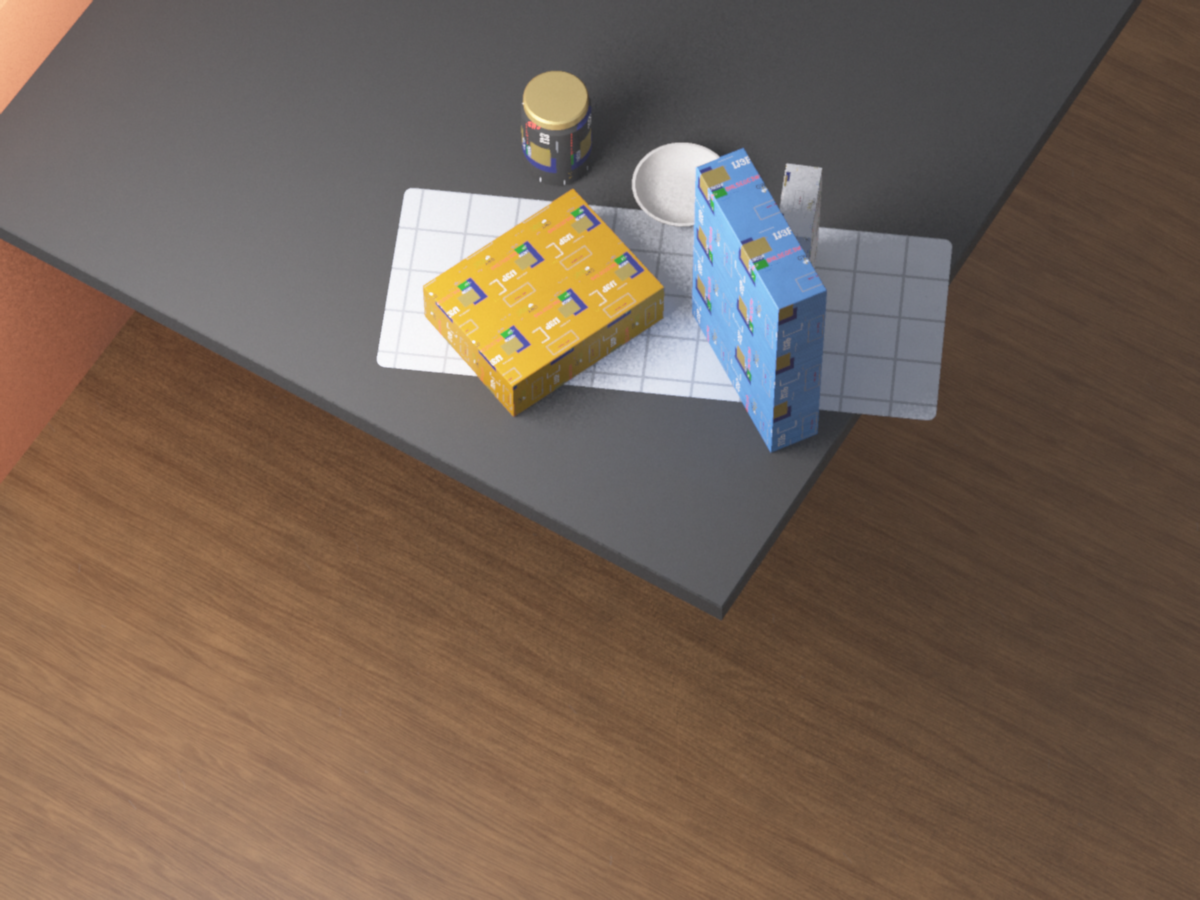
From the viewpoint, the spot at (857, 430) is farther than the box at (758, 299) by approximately 0.96 metres.
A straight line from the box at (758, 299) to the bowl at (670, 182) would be 0.40 metres long.
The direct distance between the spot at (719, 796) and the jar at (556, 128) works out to 0.90 metres.
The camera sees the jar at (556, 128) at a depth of 5.26 metres.
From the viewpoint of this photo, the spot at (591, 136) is 5.33 metres away.
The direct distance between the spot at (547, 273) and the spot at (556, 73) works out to 0.23 metres.
